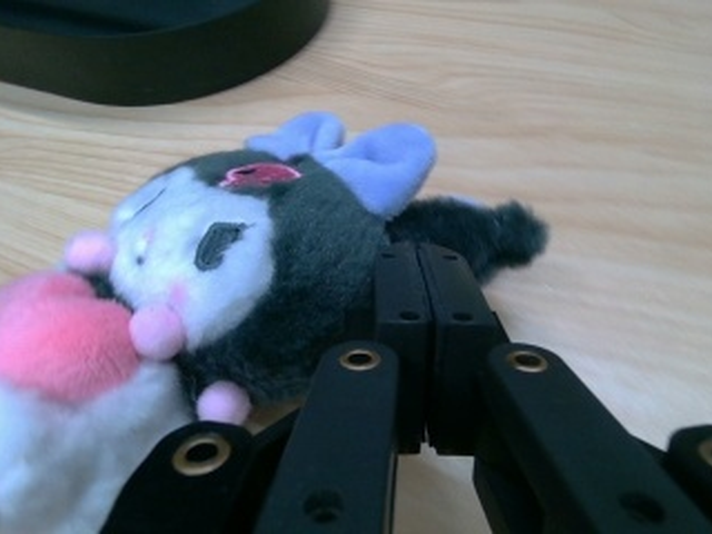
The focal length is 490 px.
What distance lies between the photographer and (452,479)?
0.111 m

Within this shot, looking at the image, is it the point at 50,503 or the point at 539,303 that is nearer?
the point at 50,503

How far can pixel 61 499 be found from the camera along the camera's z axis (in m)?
0.079

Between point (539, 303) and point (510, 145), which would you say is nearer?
point (539, 303)

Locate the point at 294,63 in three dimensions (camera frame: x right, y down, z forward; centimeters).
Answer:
(-2.7, -8.9, 21.2)

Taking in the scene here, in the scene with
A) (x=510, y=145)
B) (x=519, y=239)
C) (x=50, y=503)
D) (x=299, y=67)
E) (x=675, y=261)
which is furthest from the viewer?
(x=299, y=67)

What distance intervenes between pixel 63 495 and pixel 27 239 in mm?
114

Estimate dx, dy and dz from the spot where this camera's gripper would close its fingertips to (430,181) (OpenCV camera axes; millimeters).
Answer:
(13, -36, 55)

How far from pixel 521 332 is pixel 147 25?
223mm

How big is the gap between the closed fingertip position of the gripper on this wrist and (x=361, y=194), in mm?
26

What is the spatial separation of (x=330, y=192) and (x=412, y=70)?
0.419 feet

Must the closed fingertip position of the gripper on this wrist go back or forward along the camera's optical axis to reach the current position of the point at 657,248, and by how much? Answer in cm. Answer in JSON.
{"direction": "forward", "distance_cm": 3.2}

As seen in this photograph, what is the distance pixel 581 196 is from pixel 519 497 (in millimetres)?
121

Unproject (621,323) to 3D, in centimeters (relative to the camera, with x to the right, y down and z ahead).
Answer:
(7.4, 1.6, 13.1)

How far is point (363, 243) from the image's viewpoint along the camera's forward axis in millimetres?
98

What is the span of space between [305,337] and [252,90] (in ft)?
0.473

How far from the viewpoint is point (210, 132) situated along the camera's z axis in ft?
0.619

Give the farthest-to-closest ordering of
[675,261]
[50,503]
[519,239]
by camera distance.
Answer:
[675,261] > [519,239] > [50,503]

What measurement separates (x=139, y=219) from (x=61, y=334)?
0.026m

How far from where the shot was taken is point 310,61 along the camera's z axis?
0.212m

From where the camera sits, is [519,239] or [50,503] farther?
[519,239]

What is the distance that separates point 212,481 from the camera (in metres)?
0.054

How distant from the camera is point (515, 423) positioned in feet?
0.199

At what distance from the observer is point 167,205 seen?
100 mm

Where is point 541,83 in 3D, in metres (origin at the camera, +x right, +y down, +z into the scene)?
(0.076, -0.075, 0.194)

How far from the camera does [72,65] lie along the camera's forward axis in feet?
0.625

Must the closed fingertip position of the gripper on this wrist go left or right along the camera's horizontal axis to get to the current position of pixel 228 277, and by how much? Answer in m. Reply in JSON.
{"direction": "left", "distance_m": 0.041}
